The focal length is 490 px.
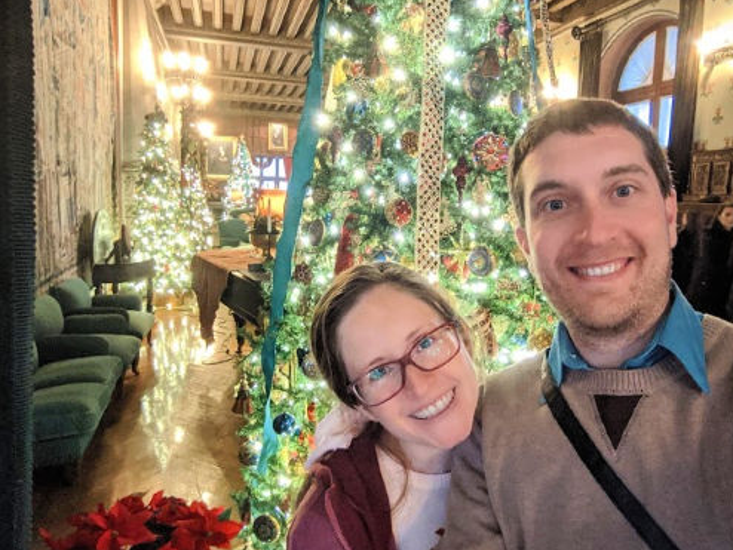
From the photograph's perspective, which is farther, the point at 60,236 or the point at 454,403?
the point at 60,236

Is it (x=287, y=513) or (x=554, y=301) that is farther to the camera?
(x=287, y=513)

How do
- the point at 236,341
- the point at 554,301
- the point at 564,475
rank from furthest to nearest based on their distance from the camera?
1. the point at 236,341
2. the point at 554,301
3. the point at 564,475

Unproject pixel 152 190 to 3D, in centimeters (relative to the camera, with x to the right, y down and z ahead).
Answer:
(-318, -127, 754)

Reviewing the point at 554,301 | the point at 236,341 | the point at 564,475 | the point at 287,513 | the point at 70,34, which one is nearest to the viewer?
the point at 564,475

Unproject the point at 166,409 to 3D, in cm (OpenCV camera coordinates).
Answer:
(-163, 111, 422)

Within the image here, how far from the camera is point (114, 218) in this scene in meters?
7.27

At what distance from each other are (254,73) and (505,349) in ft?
47.9

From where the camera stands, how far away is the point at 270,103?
63.9 ft

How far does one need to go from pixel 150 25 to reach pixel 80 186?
4914mm

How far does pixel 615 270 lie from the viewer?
3.36 ft

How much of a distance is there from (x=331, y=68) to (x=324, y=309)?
1403 mm

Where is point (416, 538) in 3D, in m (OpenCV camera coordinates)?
(0.12, 0.60, 1.13)

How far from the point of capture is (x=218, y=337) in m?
6.39

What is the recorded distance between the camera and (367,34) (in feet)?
6.95

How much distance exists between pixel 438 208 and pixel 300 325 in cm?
81

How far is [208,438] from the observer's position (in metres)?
3.75

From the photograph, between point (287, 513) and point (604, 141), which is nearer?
point (604, 141)

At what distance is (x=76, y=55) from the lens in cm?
512

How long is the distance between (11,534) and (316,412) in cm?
171

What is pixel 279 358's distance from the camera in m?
2.28

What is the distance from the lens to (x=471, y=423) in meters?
1.12

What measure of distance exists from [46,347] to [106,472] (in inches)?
42.6
